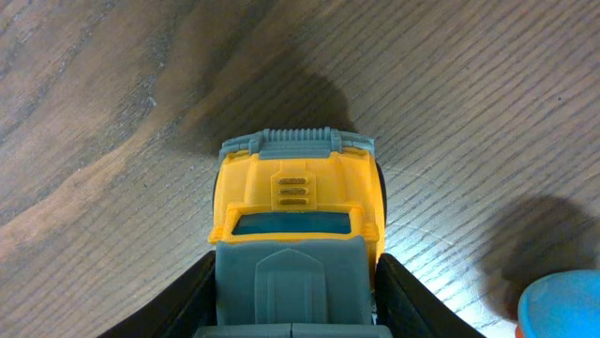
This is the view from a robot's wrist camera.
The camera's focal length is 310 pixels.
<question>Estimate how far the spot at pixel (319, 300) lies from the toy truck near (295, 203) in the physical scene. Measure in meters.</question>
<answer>~0.028 meters</answer>
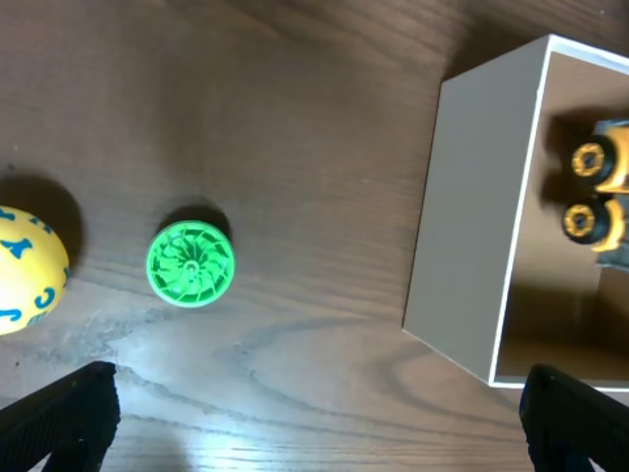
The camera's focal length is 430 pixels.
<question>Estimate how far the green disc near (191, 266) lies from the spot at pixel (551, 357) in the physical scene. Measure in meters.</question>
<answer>~0.255 meters</answer>
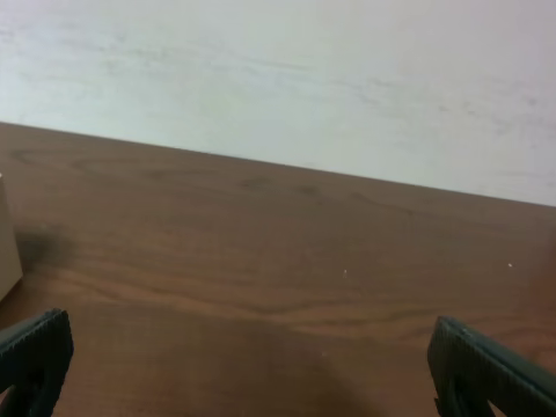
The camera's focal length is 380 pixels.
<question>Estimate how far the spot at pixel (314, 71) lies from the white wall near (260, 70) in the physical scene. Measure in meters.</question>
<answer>~0.079 meters</answer>
